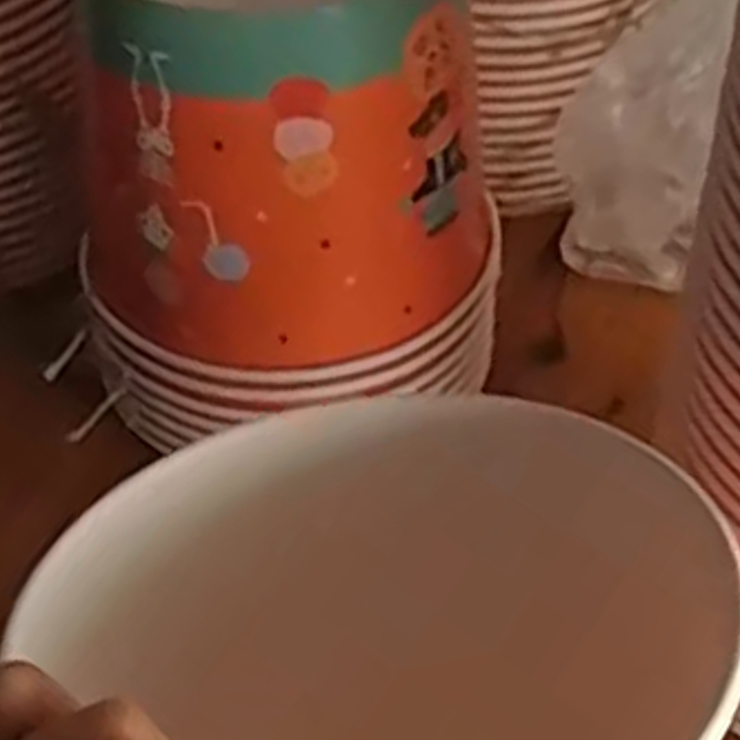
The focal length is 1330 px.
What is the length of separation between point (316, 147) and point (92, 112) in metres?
0.09

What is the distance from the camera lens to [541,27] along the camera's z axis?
578mm

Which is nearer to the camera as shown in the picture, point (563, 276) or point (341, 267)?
point (341, 267)

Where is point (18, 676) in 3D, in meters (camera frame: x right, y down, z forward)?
(-0.065, 0.057, 0.244)

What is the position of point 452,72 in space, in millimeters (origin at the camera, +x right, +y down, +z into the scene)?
(27, -98, 443)

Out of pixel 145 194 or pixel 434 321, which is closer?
pixel 145 194

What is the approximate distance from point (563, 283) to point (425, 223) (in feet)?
0.50

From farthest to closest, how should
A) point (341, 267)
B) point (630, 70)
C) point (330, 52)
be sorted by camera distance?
point (630, 70) > point (341, 267) > point (330, 52)

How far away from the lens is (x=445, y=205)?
470 mm

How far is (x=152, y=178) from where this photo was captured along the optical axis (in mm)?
442

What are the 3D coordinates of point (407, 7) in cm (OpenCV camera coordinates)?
(1.2, -11.2, 41.8)

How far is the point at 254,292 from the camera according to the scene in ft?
1.50

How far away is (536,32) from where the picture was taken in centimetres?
57.8

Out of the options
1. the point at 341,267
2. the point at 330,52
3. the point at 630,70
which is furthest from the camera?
the point at 630,70

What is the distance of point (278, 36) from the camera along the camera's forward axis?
1.329 feet

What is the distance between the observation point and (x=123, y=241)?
472mm

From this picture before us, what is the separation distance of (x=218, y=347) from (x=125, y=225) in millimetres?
54

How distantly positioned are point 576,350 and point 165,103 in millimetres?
225

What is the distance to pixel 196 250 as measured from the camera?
17.73 inches

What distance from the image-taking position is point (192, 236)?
0.45 metres

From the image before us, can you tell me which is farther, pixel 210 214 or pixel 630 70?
pixel 630 70

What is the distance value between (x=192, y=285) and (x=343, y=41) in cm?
10.2

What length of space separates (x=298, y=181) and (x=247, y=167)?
0.056ft
